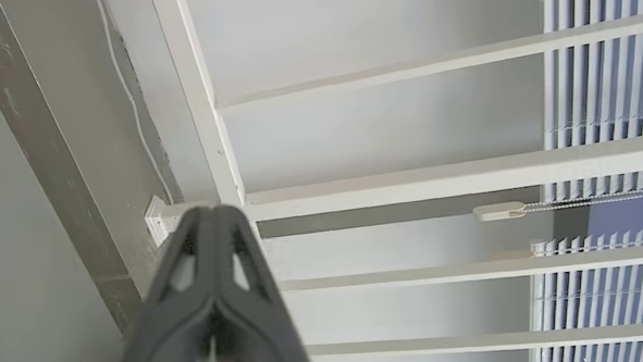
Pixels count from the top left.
| the point at 568,192 z distance from camera | 105.0 cm. |
| farther target (the point at 153,181, the point at 345,250) | The point at 345,250. |
| the point at 343,312 or the point at 158,202 in front | The point at 158,202. |
| the point at 173,101 depth from viewpoint | 106.6 cm. |
| line length the point at 153,181 to the point at 568,192 | 74.6 cm. |
| the point at 573,130 range from camera | 96.4 cm. |
